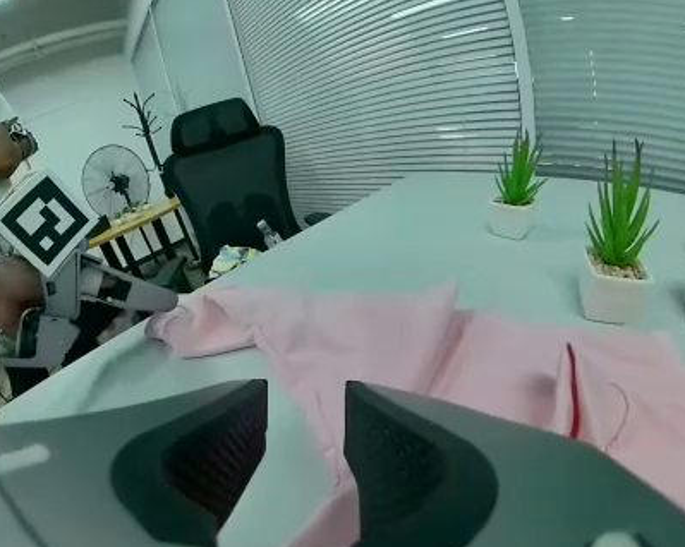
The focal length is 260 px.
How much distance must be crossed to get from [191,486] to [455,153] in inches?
32.56

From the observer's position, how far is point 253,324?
0.736 ft

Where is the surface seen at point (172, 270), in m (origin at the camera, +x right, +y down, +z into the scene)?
(-0.572, -0.006, 0.767)

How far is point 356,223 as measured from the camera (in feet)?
1.491

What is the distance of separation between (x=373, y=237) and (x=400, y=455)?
13.45 inches

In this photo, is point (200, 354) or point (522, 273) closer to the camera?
point (200, 354)

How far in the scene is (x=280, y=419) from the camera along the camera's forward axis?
0.162 m

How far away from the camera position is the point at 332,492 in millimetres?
119

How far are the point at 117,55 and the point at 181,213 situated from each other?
6.743 feet

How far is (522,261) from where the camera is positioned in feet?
0.866

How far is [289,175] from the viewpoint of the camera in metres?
1.184

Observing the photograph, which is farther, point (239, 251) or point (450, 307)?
point (239, 251)

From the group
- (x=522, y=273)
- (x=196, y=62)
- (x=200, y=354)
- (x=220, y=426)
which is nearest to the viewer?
(x=220, y=426)

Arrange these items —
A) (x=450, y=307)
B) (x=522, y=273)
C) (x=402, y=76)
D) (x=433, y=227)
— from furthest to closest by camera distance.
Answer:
(x=402, y=76) > (x=433, y=227) > (x=522, y=273) > (x=450, y=307)

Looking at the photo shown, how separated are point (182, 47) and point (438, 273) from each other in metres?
2.092

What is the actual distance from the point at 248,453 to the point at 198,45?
192.0 centimetres

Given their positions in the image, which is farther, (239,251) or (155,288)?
(239,251)

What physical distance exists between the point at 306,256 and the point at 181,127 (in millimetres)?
874

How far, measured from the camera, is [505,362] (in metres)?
0.166

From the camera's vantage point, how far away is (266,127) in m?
0.954

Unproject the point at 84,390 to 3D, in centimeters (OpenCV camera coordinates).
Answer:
(-26.9, 13.2, 18.7)

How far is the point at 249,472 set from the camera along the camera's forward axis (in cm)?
8.2

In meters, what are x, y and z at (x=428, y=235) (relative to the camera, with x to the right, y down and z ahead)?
(0.122, -0.052, 0.362)
